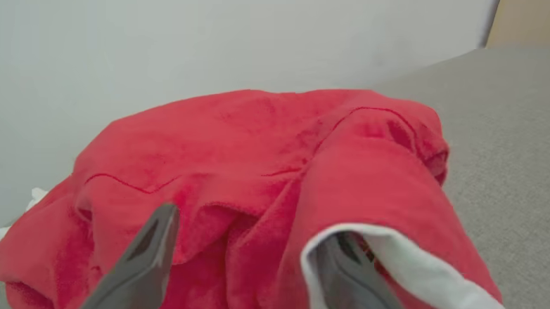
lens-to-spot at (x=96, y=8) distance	17.9in
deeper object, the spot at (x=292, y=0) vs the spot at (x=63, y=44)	the spot at (x=292, y=0)
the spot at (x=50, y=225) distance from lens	6.1in
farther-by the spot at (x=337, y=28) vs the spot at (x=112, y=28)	9.7in
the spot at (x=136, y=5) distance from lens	19.0in
